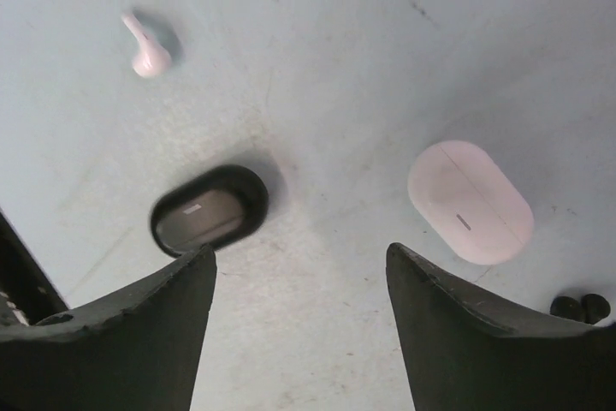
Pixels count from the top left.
Q1. Which way must you shift to be aligned with the white earbud: left or right?
(A) right
(B) left
A1. B

Q2. How far forward is the white earbud, measured from the fingertips along where the gripper points?
(A) 8.1 cm
(B) 2.4 cm
(C) 4.4 cm
A2. A

